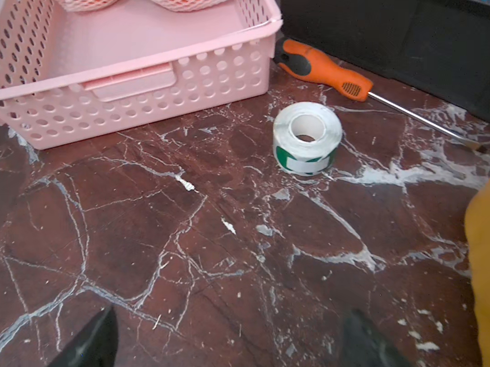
**Question:** Seen from the wrist camera, should the robot steer its gripper right or left to retreat from the tape roll?
A. left
B. right
**Answer:** A

**Question:** Would shifting the gripper slightly leftward, as seen by the camera, bring it nearer to the tape roll?
A. yes
B. no
**Answer:** B

